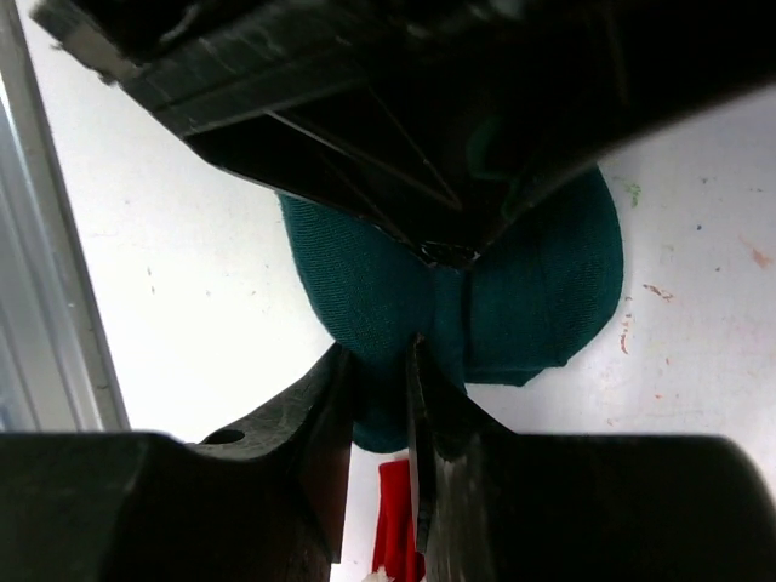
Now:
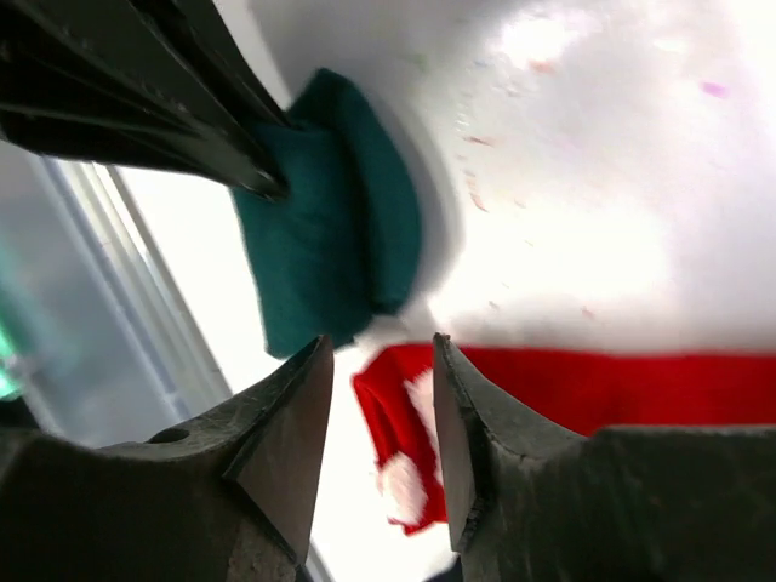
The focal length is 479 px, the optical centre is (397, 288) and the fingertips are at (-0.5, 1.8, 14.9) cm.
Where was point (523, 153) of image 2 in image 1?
[698, 321]
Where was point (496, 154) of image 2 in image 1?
[669, 310]
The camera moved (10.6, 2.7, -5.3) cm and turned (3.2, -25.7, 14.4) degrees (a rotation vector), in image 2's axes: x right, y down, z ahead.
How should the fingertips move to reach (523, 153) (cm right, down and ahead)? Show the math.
Match in image 1: (698, 321)
Lens distortion: small
Without the rotation = (698, 321) rotated by (-3.2, 25.7, -14.4) degrees = (1159, 216)
Parallax in x = 1159 - 523 = 636 px
Pixels from centre = 1159 - 397 = 762 px
Depth = (focal length * move right - pixels from centre * move ahead) / parallax = (479 * 10.6 - 762 * (-5.3)) / 636 = (5077.4 - (-4038.6)) / 636 = 9116 / 636 = 14.3 cm
Right of the camera = (x - centre x) * depth / focal length = (523 - 397) * 14.3 / 479 = 3.8 cm
Down from the camera = (y - centre y) * depth / focal length = (153 - 288) * 14.3 / 479 = -4.0 cm
Offset = (right, down, depth) - fingertips = (3.8, -4.0, 14.3) - (-0.5, 1.8, 14.9) = (4.3, -5.8, -0.6) cm
Is that point where the fingertips would close? no
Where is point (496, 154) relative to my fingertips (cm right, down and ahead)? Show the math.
Match in image 1: (669, 310)
Lens distortion: small
Without the rotation = (669, 310) rotated by (-3.2, 25.7, -14.4) degrees = (1084, 214)
Parallax in x = 1084 - 496 = 588 px
Pixels from centre = 1084 - 397 = 687 px
Depth = (focal length * move right - pixels from centre * move ahead) / parallax = (479 * 10.6 - 687 * (-5.3)) / 588 = (5077.4 - (-3641.1)) / 588 = 8718.5 / 588 = 14.8 cm
Right of the camera = (x - centre x) * depth / focal length = (496 - 397) * 14.8 / 479 = 3.1 cm
Down from the camera = (y - centre y) * depth / focal length = (154 - 288) * 14.8 / 479 = -4.1 cm
Offset = (right, down, depth) - fingertips = (3.1, -4.1, 14.8) - (-0.5, 1.8, 14.9) = (3.6, -5.9, -0.1) cm
Is that point where the fingertips would close? no
